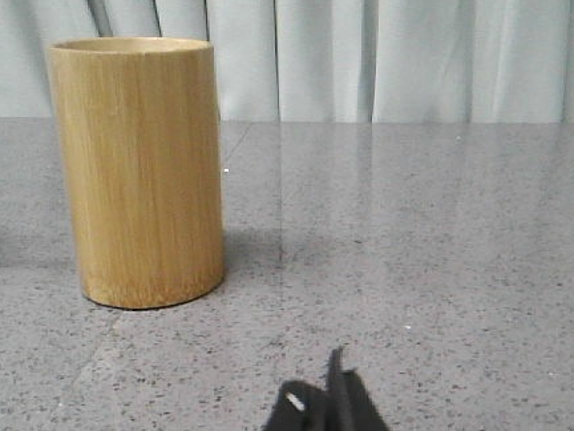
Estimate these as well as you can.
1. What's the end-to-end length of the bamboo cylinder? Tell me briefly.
The estimated length of the bamboo cylinder is 14.8 centimetres.
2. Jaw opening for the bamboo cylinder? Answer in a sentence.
The real-world width of the bamboo cylinder is close to 7.7 centimetres.
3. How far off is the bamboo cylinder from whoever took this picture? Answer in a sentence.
As far as I can tell, the bamboo cylinder is 30.4 centimetres from the camera.
